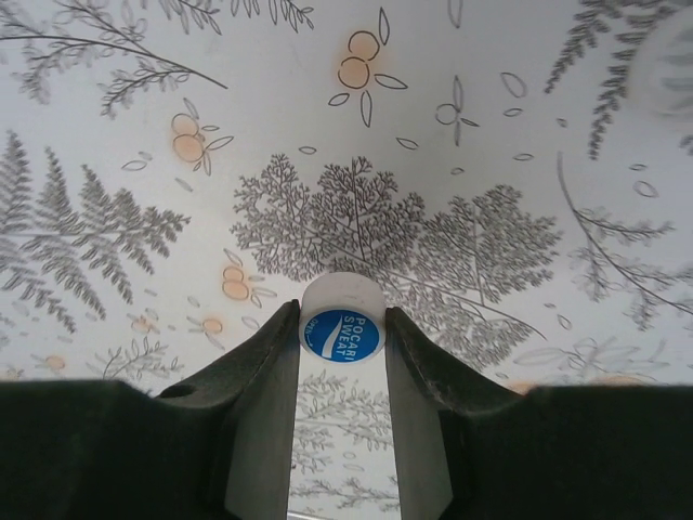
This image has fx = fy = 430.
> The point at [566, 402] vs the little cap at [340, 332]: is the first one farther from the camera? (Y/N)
N
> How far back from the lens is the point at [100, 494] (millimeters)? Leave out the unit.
36
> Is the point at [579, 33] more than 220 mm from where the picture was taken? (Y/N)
N
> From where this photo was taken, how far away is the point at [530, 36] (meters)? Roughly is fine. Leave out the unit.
0.12
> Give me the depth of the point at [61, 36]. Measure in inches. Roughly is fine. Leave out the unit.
5
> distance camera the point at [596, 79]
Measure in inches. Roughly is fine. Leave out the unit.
5
